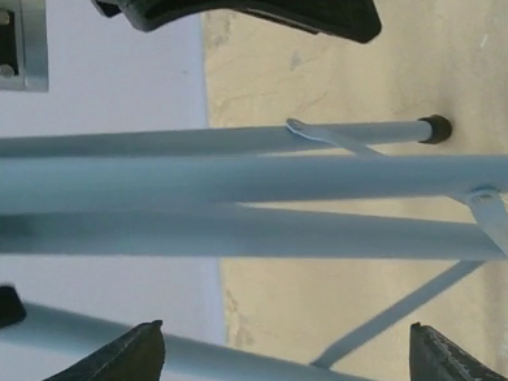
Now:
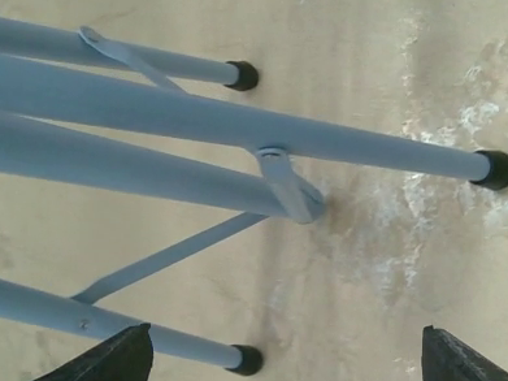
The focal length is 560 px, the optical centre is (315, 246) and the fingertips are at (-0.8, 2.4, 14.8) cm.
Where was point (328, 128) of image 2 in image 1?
out of view
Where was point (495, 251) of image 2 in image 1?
out of view
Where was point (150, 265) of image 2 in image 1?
[376, 326]
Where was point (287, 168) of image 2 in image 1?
[500, 208]
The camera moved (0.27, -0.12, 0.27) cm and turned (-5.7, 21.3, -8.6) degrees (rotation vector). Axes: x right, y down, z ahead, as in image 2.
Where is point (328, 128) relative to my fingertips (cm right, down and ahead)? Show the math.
Match in image 1: out of view, so can't triangulate
Depth by eye ≈ 20.0 cm
Right of the camera = (x − centre x) × depth / focal length = (328 − 315) × 20.0 / 560 = 0.5 cm
Down from the camera = (y − centre y) × depth / focal length = (128 − 246) × 20.0 / 560 = -4.2 cm
Offset = (right, down, depth) − fingertips = (0.5, -4.2, 20.0) − (-0.8, 2.4, 14.8) = (1.3, -6.6, 5.2) cm
Would closing now pinch that exact spot? no
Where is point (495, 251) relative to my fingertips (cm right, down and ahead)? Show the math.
Match in image 1: out of view, so can't triangulate
Depth by eye ≈ 29.5 cm
Right of the camera = (x − centre x) × depth / focal length = (495 − 315) × 29.5 / 560 = 9.5 cm
Down from the camera = (y − centre y) × depth / focal length = (251 − 246) × 29.5 / 560 = 0.3 cm
Offset = (right, down, depth) − fingertips = (9.5, 0.3, 29.5) − (-0.8, 2.4, 14.8) = (10.3, -2.1, 14.7) cm
Would closing now pinch that exact spot? no
